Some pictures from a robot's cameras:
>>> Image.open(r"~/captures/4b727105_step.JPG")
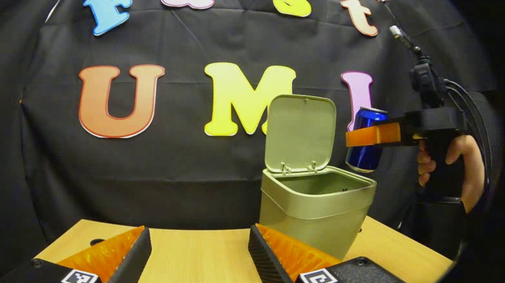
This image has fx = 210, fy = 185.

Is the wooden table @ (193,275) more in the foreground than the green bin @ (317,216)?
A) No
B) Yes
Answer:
A
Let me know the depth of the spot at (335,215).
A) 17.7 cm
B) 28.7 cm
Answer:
B
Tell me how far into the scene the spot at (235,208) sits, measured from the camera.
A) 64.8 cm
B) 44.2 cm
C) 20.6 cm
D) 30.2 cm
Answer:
A
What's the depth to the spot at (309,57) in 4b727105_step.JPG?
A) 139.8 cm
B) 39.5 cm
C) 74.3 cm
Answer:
C
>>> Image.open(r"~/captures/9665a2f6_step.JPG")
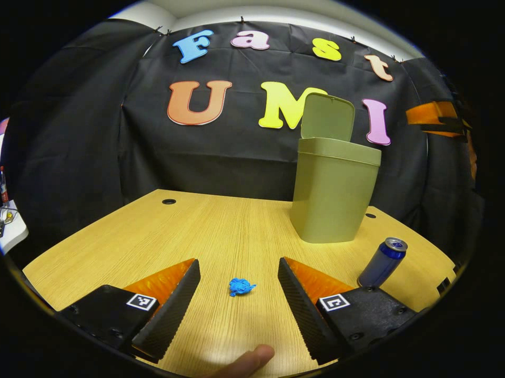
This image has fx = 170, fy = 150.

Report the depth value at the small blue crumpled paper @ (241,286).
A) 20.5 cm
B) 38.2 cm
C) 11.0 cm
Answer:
A
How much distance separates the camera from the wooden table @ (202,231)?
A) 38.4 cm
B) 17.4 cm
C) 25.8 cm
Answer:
A
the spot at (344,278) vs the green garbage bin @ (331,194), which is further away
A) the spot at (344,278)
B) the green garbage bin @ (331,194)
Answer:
B
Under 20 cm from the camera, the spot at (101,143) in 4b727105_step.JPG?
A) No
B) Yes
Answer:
A
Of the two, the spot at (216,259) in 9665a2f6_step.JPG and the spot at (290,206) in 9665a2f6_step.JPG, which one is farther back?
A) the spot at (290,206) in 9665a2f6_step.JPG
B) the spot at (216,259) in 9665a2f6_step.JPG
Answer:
A
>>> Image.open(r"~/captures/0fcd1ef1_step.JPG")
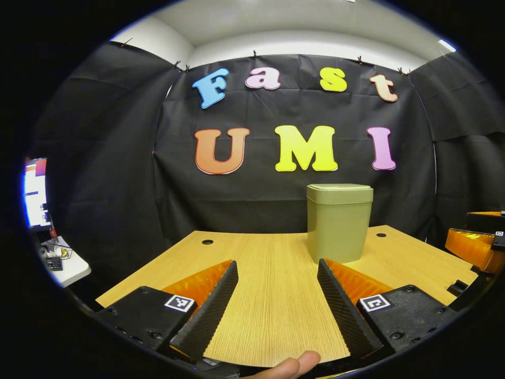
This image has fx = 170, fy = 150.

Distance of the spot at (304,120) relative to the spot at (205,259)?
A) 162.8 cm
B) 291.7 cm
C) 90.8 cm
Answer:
C
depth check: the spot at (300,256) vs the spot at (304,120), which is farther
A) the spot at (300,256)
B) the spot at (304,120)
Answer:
B
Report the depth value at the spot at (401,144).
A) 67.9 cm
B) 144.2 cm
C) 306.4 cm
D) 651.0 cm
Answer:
A
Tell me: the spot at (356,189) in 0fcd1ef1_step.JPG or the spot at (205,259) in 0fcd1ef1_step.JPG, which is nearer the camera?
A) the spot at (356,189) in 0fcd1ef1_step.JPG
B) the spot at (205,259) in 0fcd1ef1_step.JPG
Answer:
A
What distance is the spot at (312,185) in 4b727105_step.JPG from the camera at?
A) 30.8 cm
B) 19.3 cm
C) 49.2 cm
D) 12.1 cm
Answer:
C
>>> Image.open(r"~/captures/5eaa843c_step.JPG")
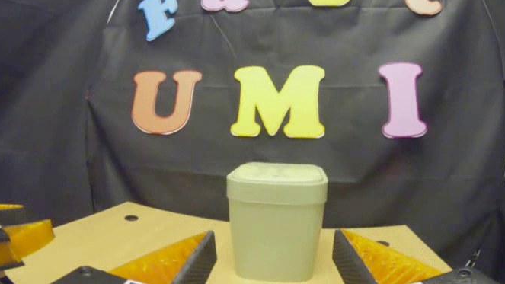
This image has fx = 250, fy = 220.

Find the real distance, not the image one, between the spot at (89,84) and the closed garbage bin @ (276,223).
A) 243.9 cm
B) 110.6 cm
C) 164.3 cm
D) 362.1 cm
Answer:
B
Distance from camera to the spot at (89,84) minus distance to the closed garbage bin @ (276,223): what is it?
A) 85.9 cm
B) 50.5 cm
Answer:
B
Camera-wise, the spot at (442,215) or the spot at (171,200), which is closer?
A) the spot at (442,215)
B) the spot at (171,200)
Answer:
A
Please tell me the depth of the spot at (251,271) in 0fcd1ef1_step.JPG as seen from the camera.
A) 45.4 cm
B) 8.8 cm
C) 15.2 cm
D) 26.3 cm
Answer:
A
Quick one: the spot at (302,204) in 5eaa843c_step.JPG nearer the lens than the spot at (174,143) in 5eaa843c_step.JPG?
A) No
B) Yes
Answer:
B
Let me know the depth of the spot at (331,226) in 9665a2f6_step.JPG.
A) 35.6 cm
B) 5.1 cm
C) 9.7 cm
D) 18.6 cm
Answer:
A
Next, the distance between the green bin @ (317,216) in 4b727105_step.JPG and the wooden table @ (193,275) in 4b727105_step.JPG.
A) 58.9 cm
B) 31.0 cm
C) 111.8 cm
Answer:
B
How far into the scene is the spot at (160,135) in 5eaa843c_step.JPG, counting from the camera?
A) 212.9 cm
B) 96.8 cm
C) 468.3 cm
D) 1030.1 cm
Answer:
B
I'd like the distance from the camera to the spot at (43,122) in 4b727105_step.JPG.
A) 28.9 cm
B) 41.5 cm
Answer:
B
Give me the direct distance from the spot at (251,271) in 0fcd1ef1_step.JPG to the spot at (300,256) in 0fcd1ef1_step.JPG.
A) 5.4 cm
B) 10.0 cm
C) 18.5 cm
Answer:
C
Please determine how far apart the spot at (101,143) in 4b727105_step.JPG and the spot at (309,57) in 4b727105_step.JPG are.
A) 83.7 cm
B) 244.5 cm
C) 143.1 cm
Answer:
A
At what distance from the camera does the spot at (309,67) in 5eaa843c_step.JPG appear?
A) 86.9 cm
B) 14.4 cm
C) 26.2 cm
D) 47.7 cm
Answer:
A
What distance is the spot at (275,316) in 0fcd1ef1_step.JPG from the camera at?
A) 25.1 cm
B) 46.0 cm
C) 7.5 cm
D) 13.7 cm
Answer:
A
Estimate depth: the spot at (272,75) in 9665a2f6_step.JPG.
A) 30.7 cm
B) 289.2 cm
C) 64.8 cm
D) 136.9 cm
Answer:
C
